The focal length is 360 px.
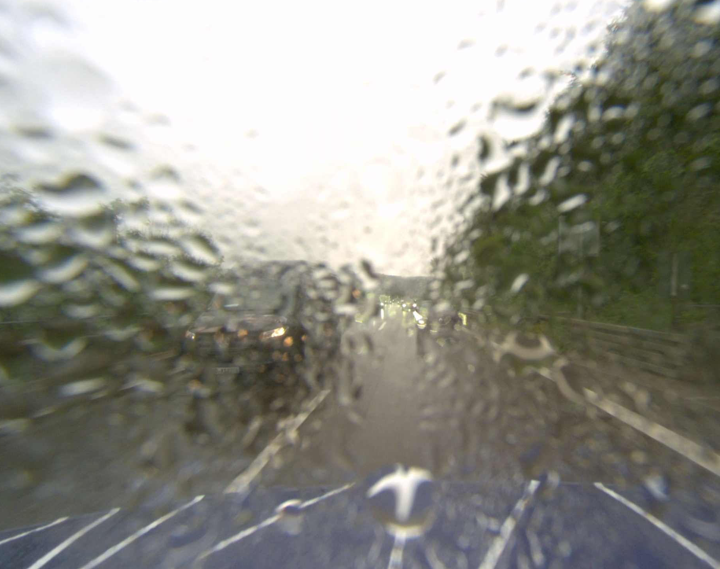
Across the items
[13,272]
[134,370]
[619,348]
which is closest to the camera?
[619,348]

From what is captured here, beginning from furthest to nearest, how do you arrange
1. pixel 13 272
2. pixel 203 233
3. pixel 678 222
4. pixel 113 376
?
pixel 203 233 > pixel 13 272 > pixel 678 222 > pixel 113 376

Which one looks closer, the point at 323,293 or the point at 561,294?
the point at 323,293

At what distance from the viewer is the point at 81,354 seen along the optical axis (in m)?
8.56

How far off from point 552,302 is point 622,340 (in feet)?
33.2

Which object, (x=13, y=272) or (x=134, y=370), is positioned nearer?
(x=134, y=370)

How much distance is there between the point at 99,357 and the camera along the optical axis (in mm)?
8984

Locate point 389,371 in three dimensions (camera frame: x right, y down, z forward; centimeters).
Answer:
(74, 200, 806)

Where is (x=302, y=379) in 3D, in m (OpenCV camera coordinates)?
(-1.16, 2.06, 7.88)

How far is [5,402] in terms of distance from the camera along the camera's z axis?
6.85 meters

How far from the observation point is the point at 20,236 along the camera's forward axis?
636 inches

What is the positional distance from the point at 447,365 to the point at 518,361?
1.86 m

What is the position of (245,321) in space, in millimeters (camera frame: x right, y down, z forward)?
(-2058, 708, 7086)

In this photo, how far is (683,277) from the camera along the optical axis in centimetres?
480

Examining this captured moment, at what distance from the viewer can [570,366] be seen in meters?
8.86

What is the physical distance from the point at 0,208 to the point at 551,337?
1835 centimetres

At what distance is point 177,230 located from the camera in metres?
29.5

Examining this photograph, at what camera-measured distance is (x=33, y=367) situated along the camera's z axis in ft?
24.9

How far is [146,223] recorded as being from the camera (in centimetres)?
2668

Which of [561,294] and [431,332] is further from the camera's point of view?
[561,294]

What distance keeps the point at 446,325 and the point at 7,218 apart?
16.6 meters

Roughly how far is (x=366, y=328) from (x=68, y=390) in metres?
13.5

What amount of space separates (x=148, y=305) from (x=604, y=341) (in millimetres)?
27871
